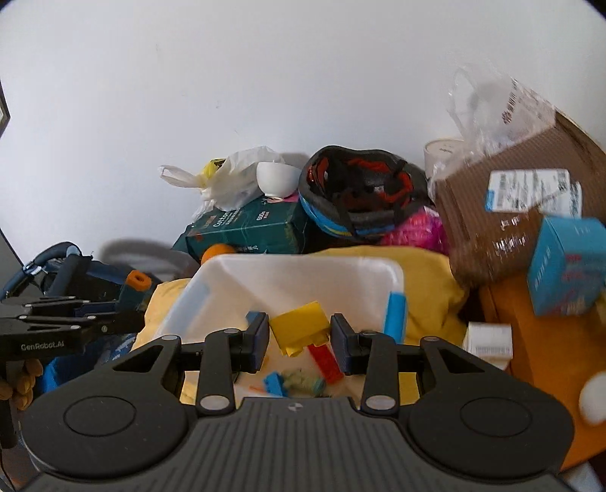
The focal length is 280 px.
Measured point to point, the surface at (438,33) and the surface at (420,88) are 12.6 cm apart.
Comparing the surface at (406,330) with the surface at (450,467), the object at greater depth is the surface at (406,330).
The surface at (438,33) is at a depth of 35.9 cm.
